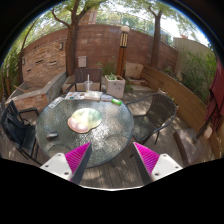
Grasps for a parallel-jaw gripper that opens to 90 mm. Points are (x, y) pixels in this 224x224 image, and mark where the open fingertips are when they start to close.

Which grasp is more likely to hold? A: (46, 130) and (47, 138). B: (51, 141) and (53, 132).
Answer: B

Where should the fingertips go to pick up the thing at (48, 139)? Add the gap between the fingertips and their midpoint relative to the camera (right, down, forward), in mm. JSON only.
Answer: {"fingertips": [[48, 141], [54, 130]], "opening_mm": 90, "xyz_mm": [-384, 153, 442]}

